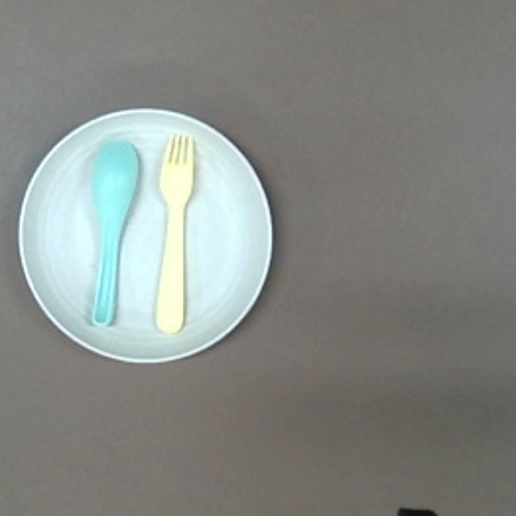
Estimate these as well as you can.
[request] Can I get the width of the plate at (x=229, y=213), in centimeters? A rough figure will do. Digits only.
[reply] 20
[request] Tell me how far into the scene the fork sits, measured from the camera. Use centimeters. A rough figure will do. Digits only.
[reply] 61
